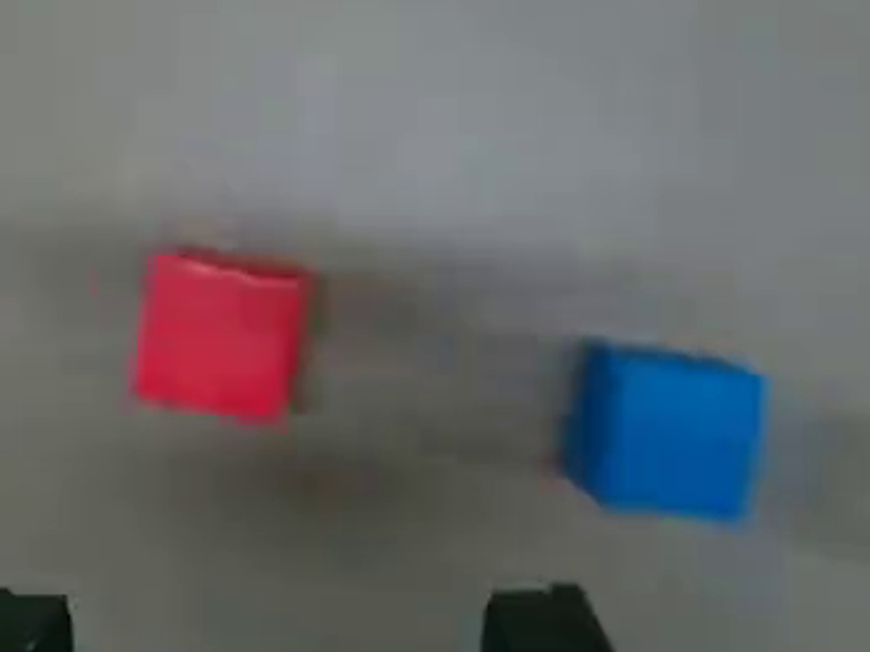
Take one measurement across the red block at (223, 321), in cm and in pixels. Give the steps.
Real span: about 5.2 cm
Edge pixels: (208, 413), (235, 258)
Span in pixels = sqrt((235 - 208)^2 + (413 - 258)^2) = 157 px
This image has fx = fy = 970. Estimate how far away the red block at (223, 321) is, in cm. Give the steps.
Depth = focal length * real span / span in pixels = 970 * 5.2 / 157 = 32.1 cm
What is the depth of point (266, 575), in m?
0.375
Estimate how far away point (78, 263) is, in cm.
36.1
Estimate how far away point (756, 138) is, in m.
0.348
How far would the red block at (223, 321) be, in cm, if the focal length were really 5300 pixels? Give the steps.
Depth = focal length * real span / span in pixels = 5300 * 5.2 / 157 = 175.5 cm
